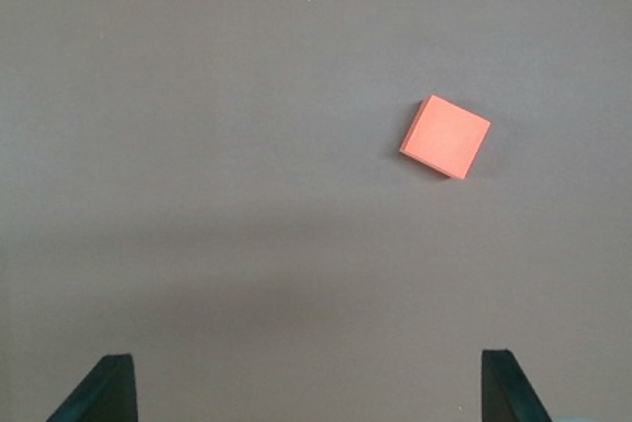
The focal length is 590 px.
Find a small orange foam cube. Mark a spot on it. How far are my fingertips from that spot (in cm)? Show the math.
Where the fingertips would meet: at (308, 362), depth: about 16.4 cm
Small orange foam cube: at (446, 134), depth: about 55.1 cm
Forward = object depth - fingertip depth = 55.1 - 16.4 = 38.7 cm
Right of the fingertips: about 10.3 cm
Down from the fingertips: about -7.3 cm
Distance = sqrt(forward^2 + right^2 + down^2) = sqrt(38.7^2 + 10.3^2 + (-7.3)^2) = 40.7 cm
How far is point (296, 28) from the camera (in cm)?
61.2
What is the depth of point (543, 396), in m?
0.606
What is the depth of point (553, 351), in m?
0.606
